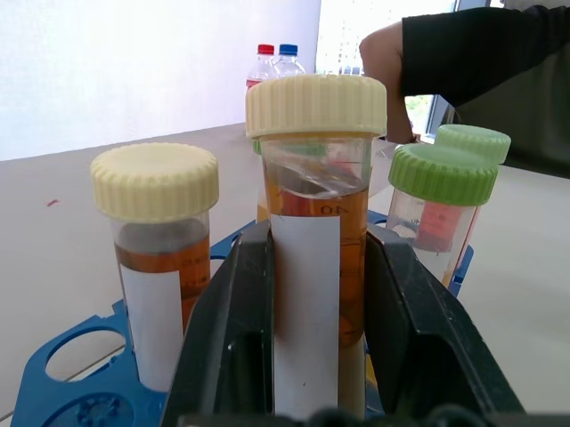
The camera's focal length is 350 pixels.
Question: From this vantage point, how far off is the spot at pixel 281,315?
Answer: 8 centimetres.

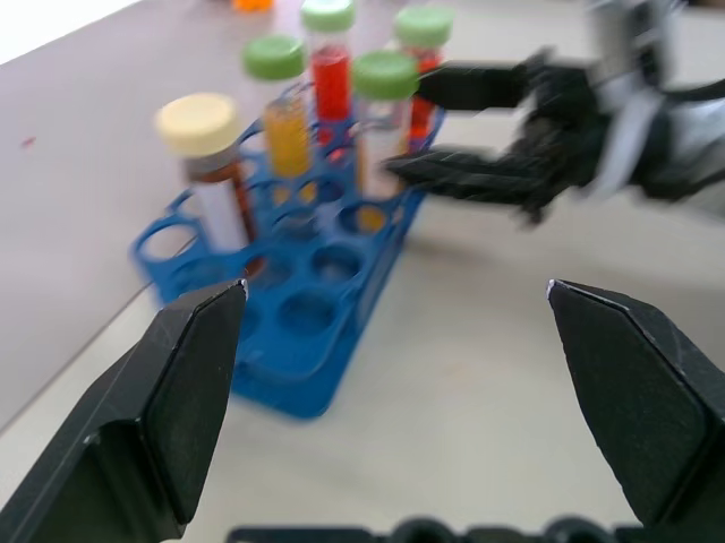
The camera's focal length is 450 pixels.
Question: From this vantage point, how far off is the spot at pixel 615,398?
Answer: 8 centimetres.

